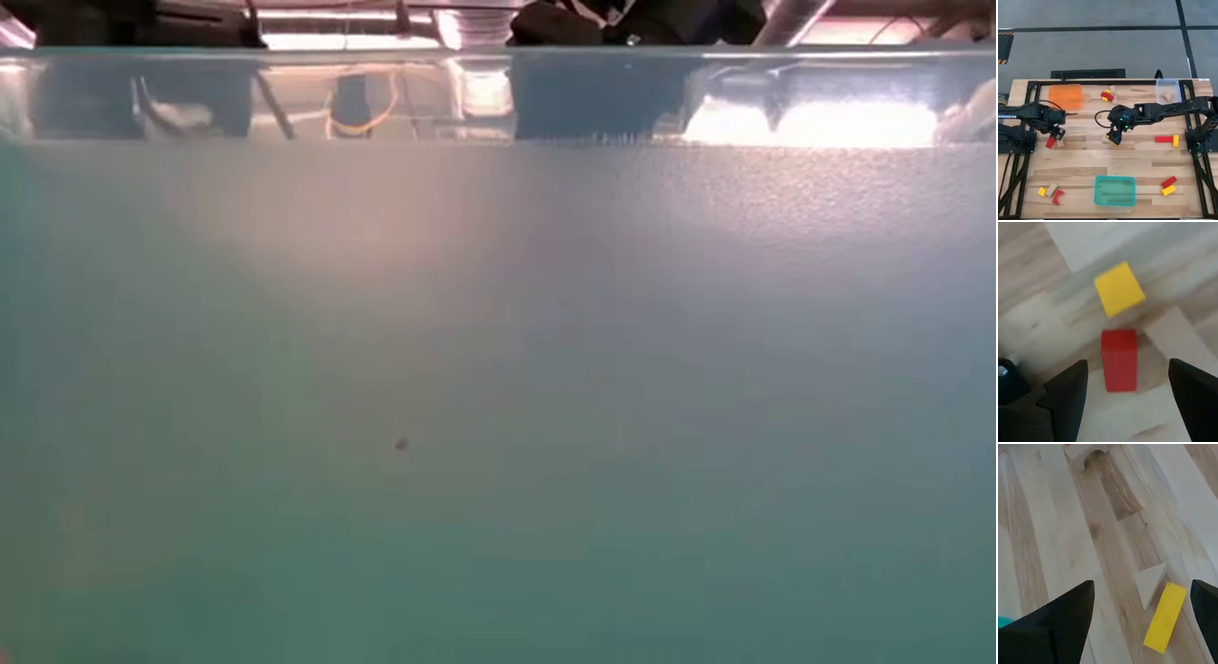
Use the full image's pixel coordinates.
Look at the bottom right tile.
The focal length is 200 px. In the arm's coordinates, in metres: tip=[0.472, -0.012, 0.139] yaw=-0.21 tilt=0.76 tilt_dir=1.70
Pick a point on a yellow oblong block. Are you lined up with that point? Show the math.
Yellow oblong block: at (1164, 617)
Going straight down, the gripper lands at: (1168, 608)
Offset right in the picture ~ -0.004 m
Offset up in the picture ~ -0.009 m
Picture right, in the arm's axes = (cos(yaw), sin(yaw)) = (cos(-0.21), sin(-0.21)) = (0.978, -0.208)
Picture up, in the arm's axes = (-sin(yaw), cos(yaw)) = (0.208, 0.978)
Move = offset right * picture right + offset up * picture up = -0.004 * (0.978, -0.208) + (-0.009) * (0.208, 0.978) = (-0.006, -0.008) m
Goal = tip + move = (0.472, -0.012) + (-0.006, -0.008) = (0.466, -0.020) m
Distance to move = sqrt((-0.006)**2 + (-0.008)**2) = 0.010 m
Lined up (within 0.02 m)? 0.010 < 0.02, so yes
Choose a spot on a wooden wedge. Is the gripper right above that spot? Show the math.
Wooden wedge: at (1150, 584)
Going straight down, the gripper lands at: (1168, 608)
Offset right in the picture ~ -0.017 m
Offset up in the picture ~ 0.026 m
Picture right, in the arm's axes = (cos(yaw), sin(yaw)) = (cos(-0.21), sin(-0.21)) = (0.978, -0.208)
Picture up, in the arm's axes = (-sin(yaw), cos(yaw)) = (0.208, 0.978)
Move = offset right * picture right + offset up * picture up = -0.017 * (0.978, -0.208) + 0.026 * (0.208, 0.978) = (-0.011, 0.029) m
Goal = tip + move = (0.472, -0.012) + (-0.011, 0.029) = (0.461, 0.017) m
Distance to move = sqrt((-0.011)**2 + 0.029**2) = 0.031 m
Lined up (within 0.02 m)? 0.031 >= 0.02, so no
